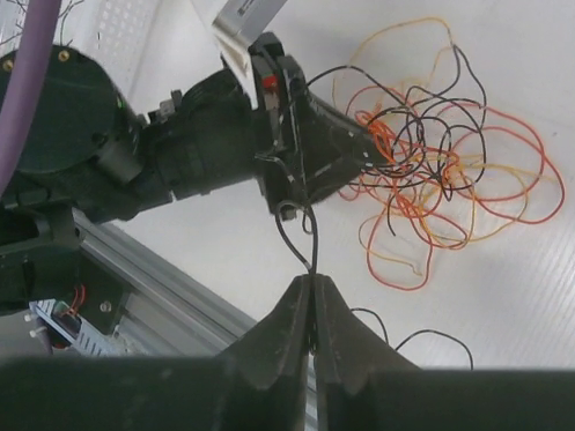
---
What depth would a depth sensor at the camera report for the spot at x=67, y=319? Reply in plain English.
Somewhere near 57.8cm.
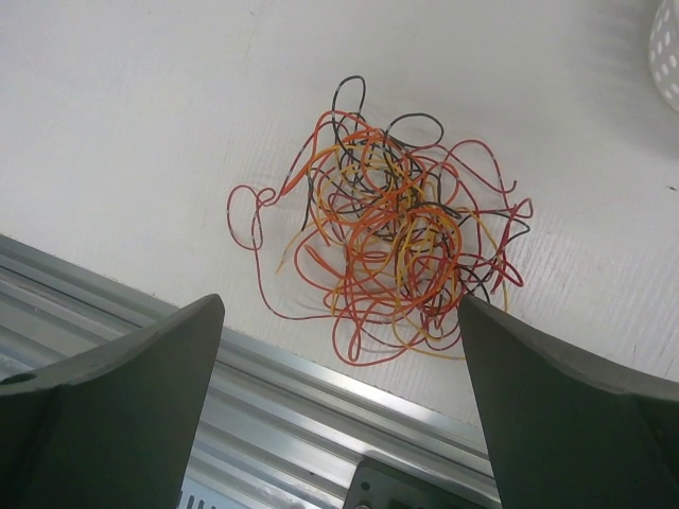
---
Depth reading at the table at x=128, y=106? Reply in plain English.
It's about 32.6cm away.
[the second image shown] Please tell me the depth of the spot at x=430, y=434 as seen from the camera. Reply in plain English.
That's 28.7cm.
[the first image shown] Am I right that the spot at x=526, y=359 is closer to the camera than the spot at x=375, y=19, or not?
yep
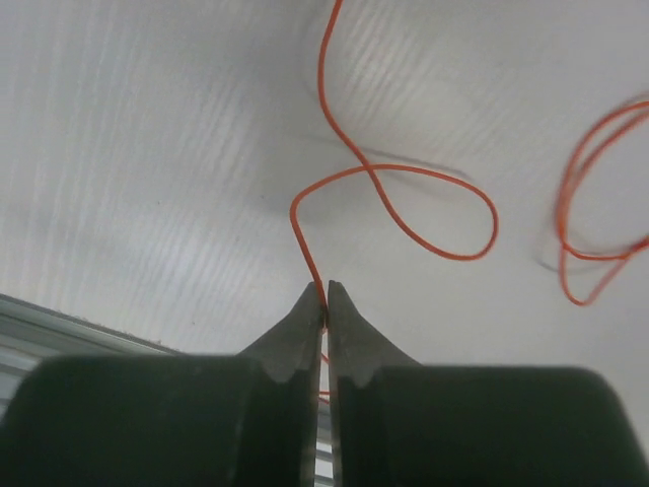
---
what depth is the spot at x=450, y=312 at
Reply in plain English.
Around 21.5cm.
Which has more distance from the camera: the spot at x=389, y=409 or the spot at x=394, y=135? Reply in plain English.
The spot at x=394, y=135 is more distant.
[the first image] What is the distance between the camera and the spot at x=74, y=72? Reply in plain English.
It's roughly 21.0cm from the lens.
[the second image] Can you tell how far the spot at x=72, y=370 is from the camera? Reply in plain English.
7.8cm or so.
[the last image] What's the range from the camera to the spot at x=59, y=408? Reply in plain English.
Its depth is about 3.1cm.
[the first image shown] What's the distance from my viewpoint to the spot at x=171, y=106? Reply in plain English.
Close to 26.7cm.
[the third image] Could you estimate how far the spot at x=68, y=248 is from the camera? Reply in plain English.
17.7cm.
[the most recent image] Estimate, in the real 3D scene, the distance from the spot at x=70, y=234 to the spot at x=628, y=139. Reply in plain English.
About 24.7cm apart.
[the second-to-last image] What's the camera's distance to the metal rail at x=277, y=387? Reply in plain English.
Roughly 31.0cm.
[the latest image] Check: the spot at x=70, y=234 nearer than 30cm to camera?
yep
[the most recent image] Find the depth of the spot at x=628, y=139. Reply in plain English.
Roughly 16.8cm from the viewpoint.
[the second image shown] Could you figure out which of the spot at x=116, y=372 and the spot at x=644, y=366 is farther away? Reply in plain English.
Looks like the spot at x=644, y=366.
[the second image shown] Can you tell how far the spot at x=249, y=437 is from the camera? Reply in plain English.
Its depth is about 31.1cm.
